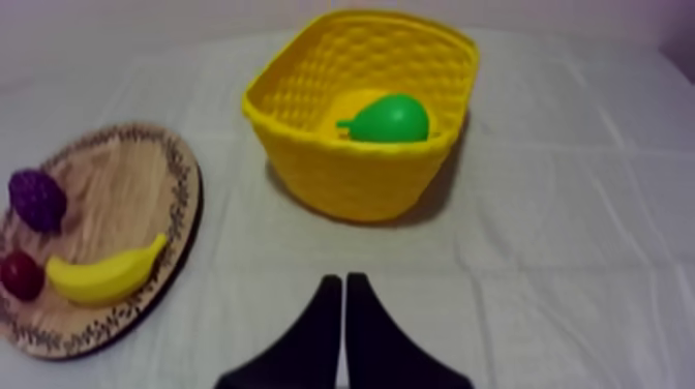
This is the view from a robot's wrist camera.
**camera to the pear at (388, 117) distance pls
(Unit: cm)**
37.0

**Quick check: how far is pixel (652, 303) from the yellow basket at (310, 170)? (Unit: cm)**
33.4

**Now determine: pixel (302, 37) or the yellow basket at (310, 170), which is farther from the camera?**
pixel (302, 37)

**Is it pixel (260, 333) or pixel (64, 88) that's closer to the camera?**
pixel (260, 333)

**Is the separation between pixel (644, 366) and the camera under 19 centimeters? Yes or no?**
No.

